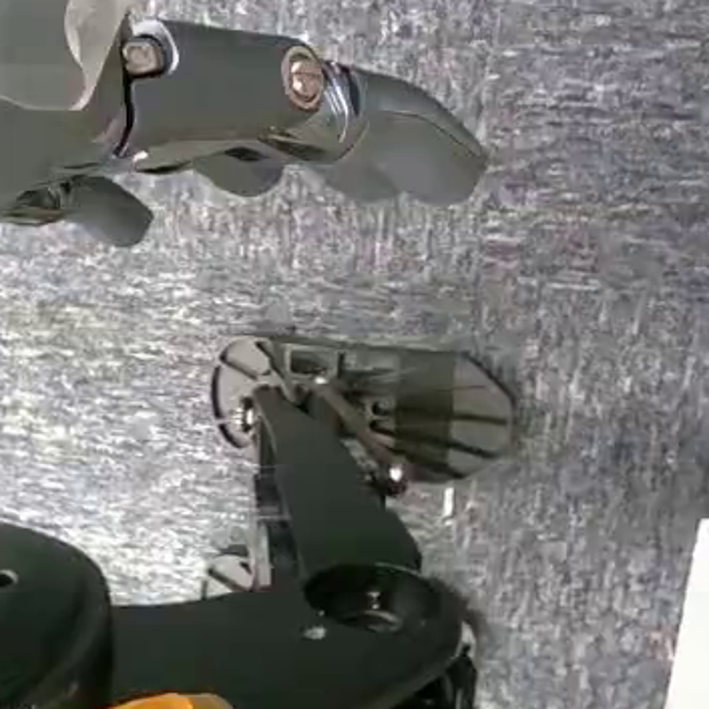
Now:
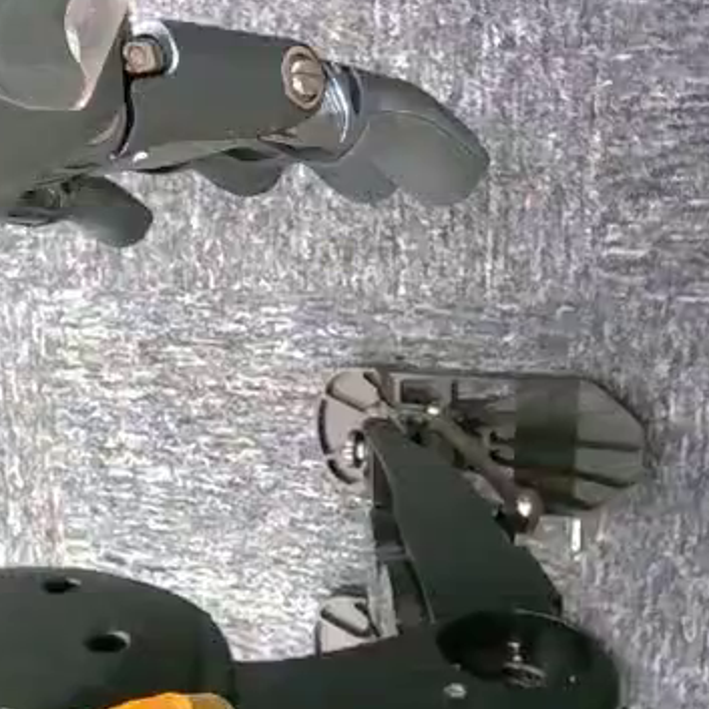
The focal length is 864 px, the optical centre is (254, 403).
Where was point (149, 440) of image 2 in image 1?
[46, 400]
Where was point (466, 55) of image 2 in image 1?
[366, 39]
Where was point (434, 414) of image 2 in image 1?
[321, 384]
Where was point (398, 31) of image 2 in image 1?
[302, 10]
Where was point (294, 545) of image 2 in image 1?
[184, 506]
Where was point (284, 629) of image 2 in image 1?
[172, 587]
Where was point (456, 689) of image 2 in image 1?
[318, 632]
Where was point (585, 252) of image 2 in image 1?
[468, 236]
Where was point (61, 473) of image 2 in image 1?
out of view
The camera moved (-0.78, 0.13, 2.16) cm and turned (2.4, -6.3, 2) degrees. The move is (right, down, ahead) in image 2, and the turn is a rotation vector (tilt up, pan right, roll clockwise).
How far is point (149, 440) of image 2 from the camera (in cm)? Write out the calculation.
In image 1: (46, 400)
Lens distortion: small
Corrected for the turn = (46, 400) rotated by (-2.4, 6.3, -2) degrees = (145, 441)
Parallax in x = 145 - 149 = -4 px, too small to triangulate
Estimated depth ≈ 79.1 cm
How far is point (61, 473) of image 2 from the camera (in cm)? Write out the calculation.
In image 1: out of view, so can't triangulate
Estimated depth ≈ 85.1 cm
